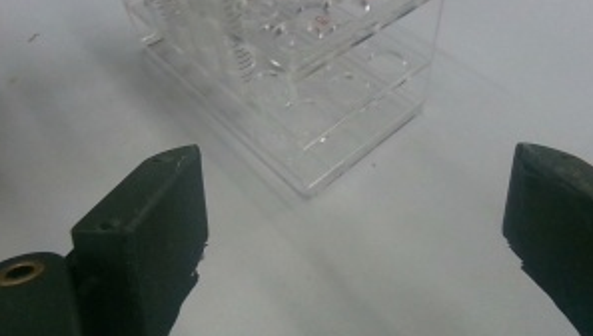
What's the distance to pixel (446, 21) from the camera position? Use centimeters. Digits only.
26.4

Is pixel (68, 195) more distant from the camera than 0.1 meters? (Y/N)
Y.

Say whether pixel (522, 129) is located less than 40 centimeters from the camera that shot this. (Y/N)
Y.

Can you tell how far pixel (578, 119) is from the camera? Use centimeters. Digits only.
20.8

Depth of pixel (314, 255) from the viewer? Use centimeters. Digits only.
17.7

